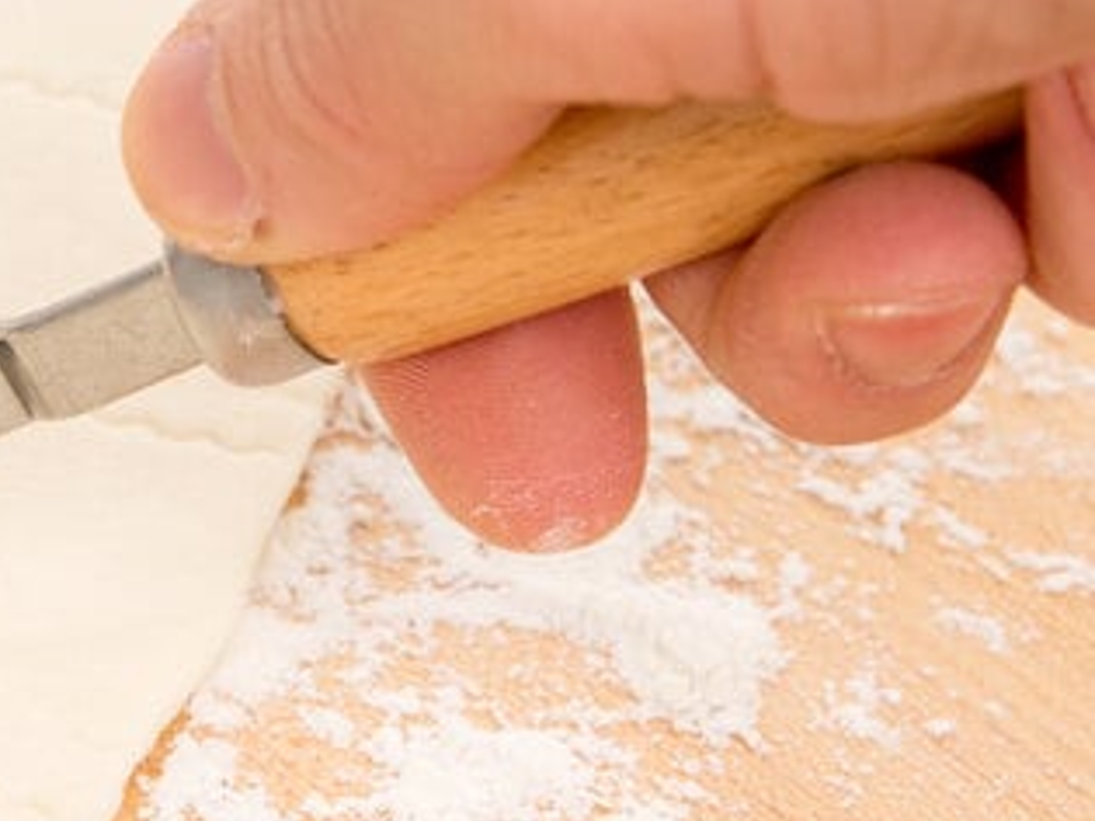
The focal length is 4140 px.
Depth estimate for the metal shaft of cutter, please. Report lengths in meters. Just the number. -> 0.356
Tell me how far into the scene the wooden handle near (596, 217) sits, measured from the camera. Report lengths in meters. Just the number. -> 0.339
